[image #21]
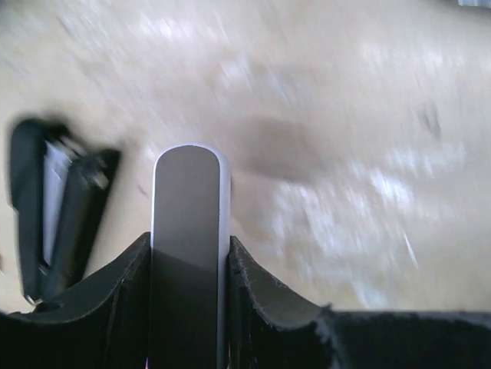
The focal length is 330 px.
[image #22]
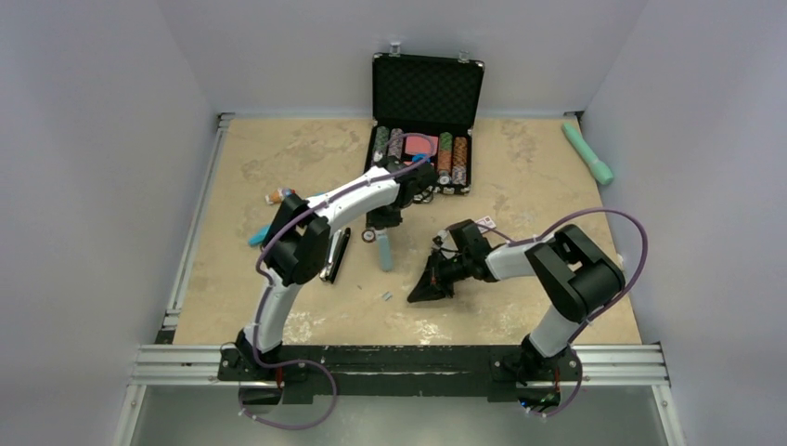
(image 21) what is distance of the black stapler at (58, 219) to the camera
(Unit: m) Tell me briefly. Around 0.204m.
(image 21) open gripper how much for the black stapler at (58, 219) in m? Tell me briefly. About 0.058m across.
